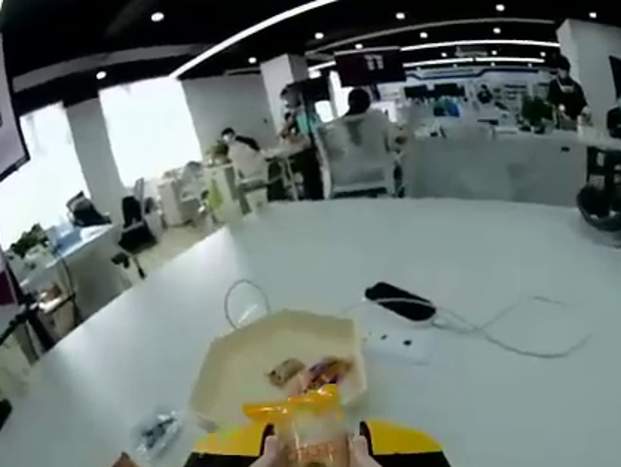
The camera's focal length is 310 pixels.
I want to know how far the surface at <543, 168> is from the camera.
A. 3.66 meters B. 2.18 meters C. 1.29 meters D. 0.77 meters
D

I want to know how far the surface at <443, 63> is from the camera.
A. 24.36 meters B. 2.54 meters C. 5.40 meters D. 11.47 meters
C

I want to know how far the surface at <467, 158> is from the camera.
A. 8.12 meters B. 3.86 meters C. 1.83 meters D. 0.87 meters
D

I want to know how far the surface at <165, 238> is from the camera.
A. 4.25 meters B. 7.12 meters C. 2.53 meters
A

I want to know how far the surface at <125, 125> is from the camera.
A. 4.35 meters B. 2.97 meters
A

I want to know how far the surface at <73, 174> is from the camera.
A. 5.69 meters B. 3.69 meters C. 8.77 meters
B

